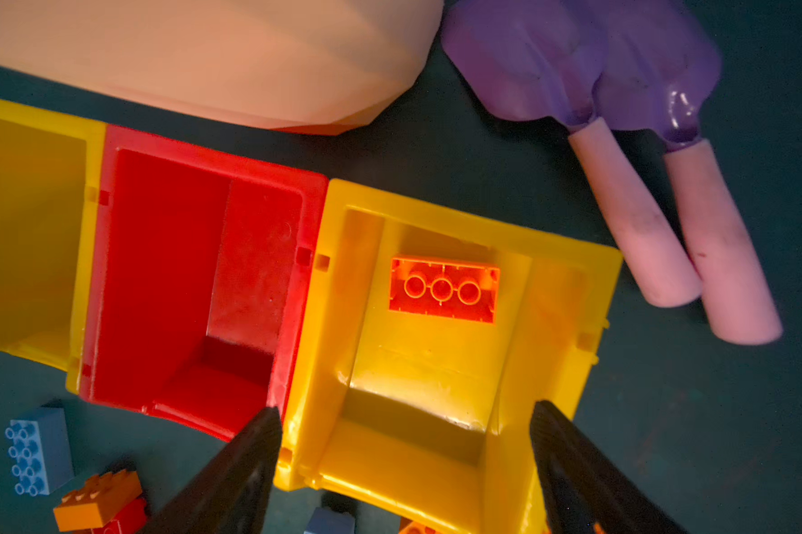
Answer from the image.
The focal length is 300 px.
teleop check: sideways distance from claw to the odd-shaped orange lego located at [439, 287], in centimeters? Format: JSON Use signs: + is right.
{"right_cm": 2.8}

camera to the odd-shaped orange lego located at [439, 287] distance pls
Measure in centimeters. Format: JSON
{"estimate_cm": 17.0}

